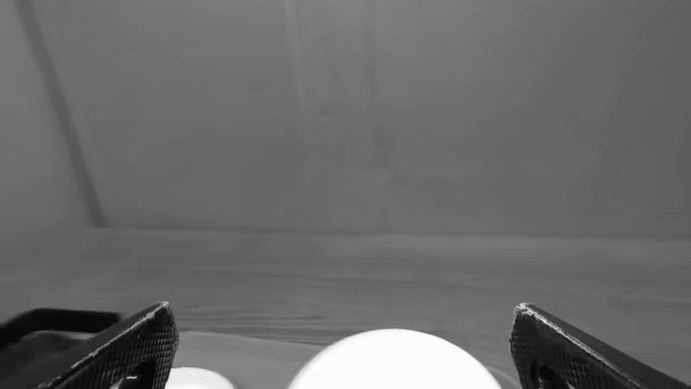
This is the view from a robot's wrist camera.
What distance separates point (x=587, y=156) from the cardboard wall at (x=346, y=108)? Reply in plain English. They're about 38.4 cm apart.
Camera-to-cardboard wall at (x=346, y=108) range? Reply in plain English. 61.5 cm from the camera.
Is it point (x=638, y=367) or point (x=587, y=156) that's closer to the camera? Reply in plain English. I'd say point (x=638, y=367).
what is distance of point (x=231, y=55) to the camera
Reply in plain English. It's roughly 65.5 cm from the lens.
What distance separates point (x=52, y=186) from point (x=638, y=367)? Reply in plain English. That's roughly 114.1 cm.
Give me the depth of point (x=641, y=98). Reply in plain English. 47.4 cm, roughly.
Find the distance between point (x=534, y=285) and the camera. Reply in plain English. Looks like 44.8 cm.
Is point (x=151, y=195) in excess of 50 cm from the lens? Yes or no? Yes
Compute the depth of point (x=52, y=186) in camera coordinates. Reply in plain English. It's roughly 88.3 cm from the lens.
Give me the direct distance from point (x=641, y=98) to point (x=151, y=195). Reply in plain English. I'd say 95.3 cm.
